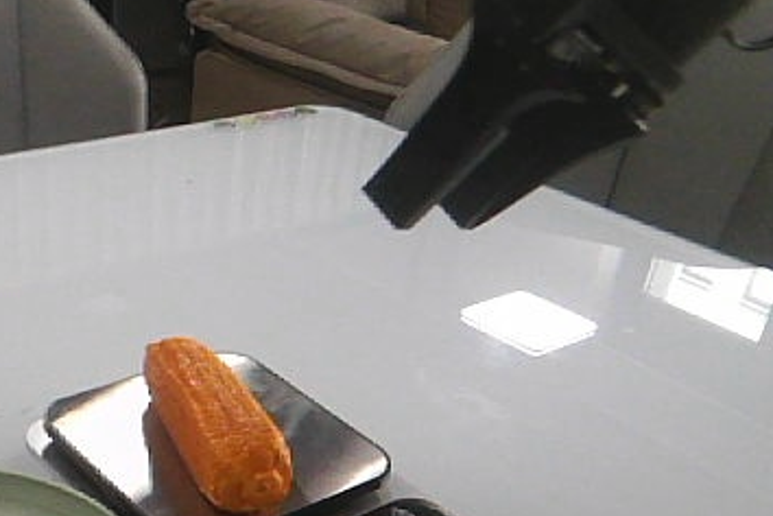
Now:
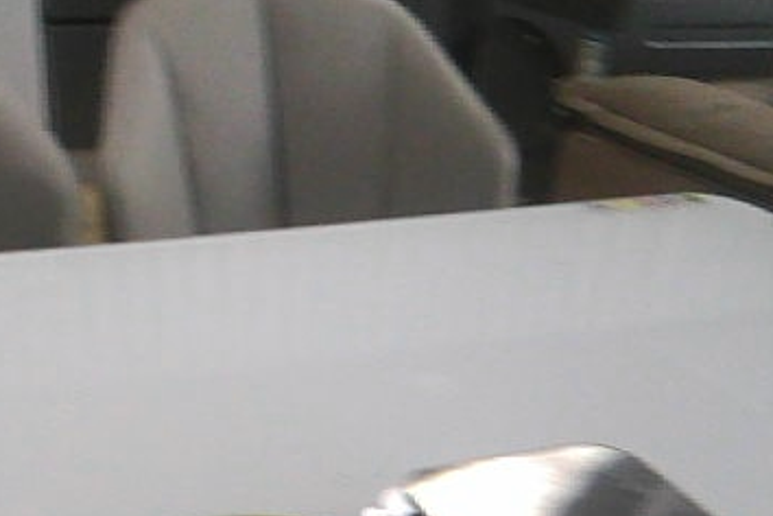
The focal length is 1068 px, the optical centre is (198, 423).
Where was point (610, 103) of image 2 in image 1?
[234, 21]
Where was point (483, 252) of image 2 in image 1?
[116, 177]
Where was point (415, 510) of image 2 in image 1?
[55, 439]
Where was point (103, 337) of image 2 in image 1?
out of view
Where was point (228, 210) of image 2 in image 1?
out of view
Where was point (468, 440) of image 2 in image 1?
[109, 363]
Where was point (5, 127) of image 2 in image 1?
out of view
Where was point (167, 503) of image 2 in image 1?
out of view
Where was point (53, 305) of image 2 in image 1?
out of view
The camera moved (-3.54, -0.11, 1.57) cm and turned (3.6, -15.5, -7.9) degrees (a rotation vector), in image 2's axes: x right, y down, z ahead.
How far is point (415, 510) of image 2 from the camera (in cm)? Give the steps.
Same point in image 1: (55, 439)
Lens distortion: small
With the camera's turn undone = (55, 439) rotated by (-3.6, 15.5, 7.9) degrees = (339, 507)
Disparity in x = 339 − 415 = -76 px
Pixels from centre = 339 − 198 = 141 px
Depth = (focal length × move right − pixels from centre × move ahead) / disparity = (1068 × (-3.54) − 141 × 1.57) / (-76) = (-3780.72 − 221.37) / (-76) = -4002.09 / (-76) = 52.7 cm
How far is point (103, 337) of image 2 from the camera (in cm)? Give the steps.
Same point in image 1: out of view, so can't triangulate
Estimated depth ≈ 77.0 cm
